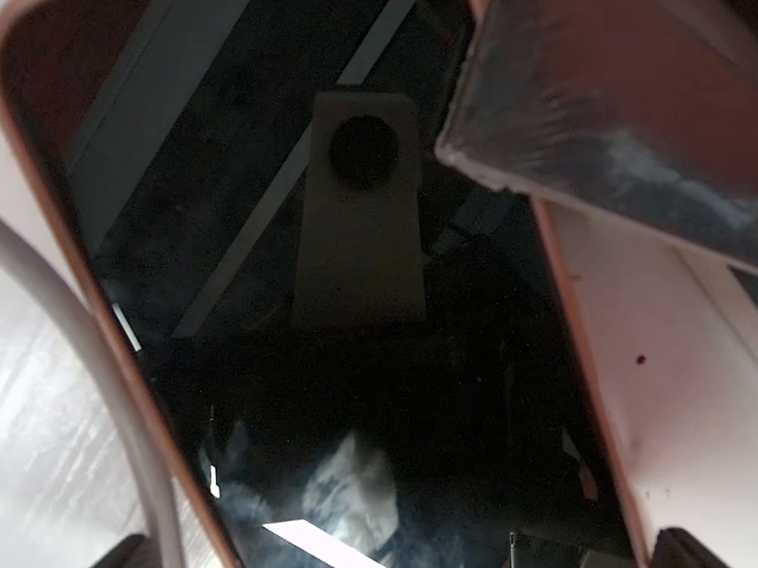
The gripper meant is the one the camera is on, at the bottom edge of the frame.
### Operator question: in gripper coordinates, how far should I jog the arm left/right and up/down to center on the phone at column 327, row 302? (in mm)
left 14 millimeters; up 42 millimeters

